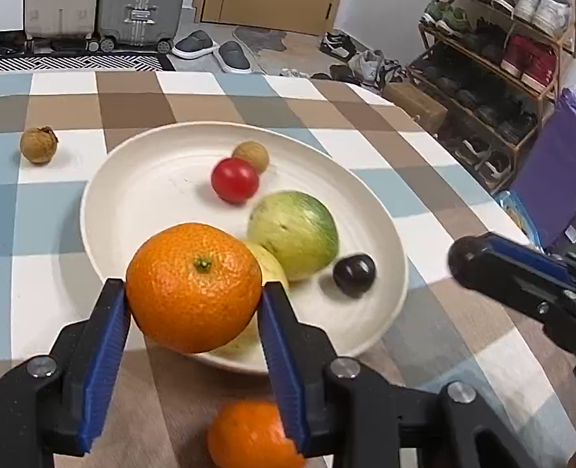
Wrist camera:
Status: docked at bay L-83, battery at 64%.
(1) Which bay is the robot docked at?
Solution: It's docked at bay L-83.
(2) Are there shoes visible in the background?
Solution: Yes, there are several shoes on the floor and on a rack.
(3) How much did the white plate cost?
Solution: Can't tell from the photo.
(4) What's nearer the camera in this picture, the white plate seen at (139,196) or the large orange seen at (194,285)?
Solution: large orange
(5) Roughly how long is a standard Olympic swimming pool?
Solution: 50 meters
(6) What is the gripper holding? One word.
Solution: Orange
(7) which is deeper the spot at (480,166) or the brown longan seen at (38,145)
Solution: spot at (480,166)
